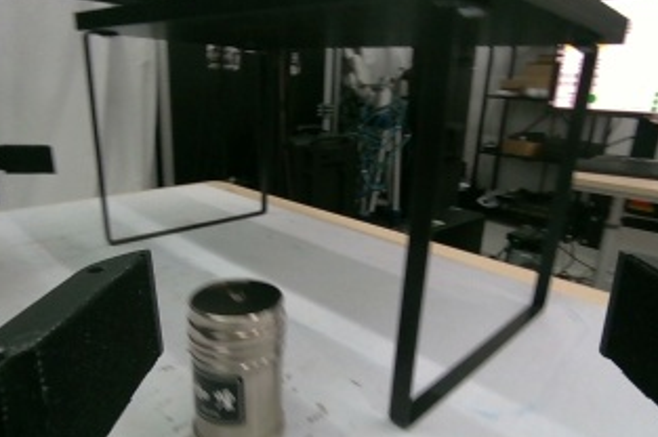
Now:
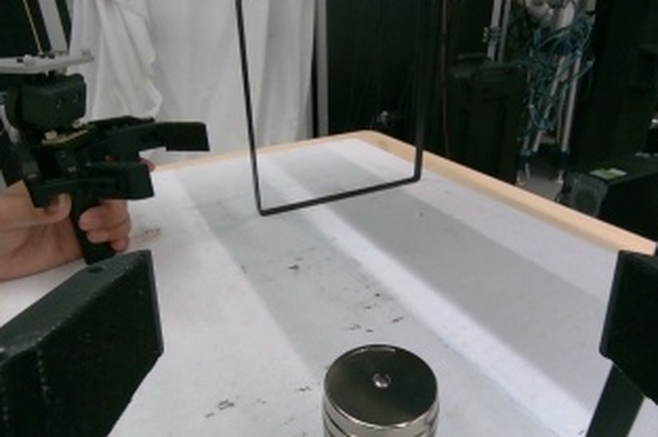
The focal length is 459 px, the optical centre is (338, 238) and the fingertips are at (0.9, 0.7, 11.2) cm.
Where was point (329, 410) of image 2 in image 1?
[193, 322]
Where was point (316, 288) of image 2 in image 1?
[172, 295]
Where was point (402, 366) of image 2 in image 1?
[254, 288]
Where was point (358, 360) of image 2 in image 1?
[217, 287]
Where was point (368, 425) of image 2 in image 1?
[228, 320]
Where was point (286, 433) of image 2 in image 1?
[152, 402]
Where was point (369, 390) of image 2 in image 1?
[227, 302]
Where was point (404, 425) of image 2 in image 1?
[257, 319]
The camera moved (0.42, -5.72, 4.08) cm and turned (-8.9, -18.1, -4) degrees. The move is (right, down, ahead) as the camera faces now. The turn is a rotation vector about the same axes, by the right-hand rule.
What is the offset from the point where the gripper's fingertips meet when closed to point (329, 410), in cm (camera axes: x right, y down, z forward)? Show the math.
Match in image 1: (193, 322)
Lens distortion: small
Without the rotation = (193, 322) rotated by (8.9, 18.1, 4) degrees = (341, 242)
Parallax in y = 242 - 410 = -168 px
Pixels from centre = 242 - 238 = 4 px
Depth = (focal length * move down - pixels from centre * move ahead) / parallax = (459 * (-5.72) - 4 * 4.08) / (-168) = (-2625.48 - 16.32) / (-168) = -2641.8 / (-168) = 15.7 cm
Right of the camera = (x - centre x) * depth / focal length = (329 - 338) * 15.7 / 459 = -0.3 cm
Down from the camera = (y - centre y) * depth / focal length = (410 - 238) * 15.7 / 459 = 5.9 cm
Offset = (right, down, depth) - fingertips = (-0.3, 5.9, 15.7) - (0.9, 0.7, 11.2) = (-1.2, 5.2, 4.5) cm
Between the fingers? no
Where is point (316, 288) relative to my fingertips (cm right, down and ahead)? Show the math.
Match in image 1: (172, 295)
Lens distortion: small
Without the rotation = (172, 295) rotated by (8.9, 18.1, 4) degrees = (323, 216)
Parallax in y = 216 - 288 = -72 px
Pixels from centre = 216 - 238 = -22 px
Depth = (focal length * move down - pixels from centre * move ahead) / parallax = (459 * (-5.72) - (-22) * 4.08) / (-72) = (-2625.48 - (-89.76)) / (-72) = -2535.72 / (-72) = 35.2 cm
Right of the camera = (x - centre x) * depth / focal length = (316 - 338) * 35.2 / 459 = -1.7 cm
Down from the camera = (y - centre y) * depth / focal length = (288 - 238) * 35.2 / 459 = 3.8 cm
Offset = (right, down, depth) - fingertips = (-1.7, 3.8, 35.2) - (0.9, 0.7, 11.2) = (-2.6, 3.1, 24.0) cm
Between the fingers? no
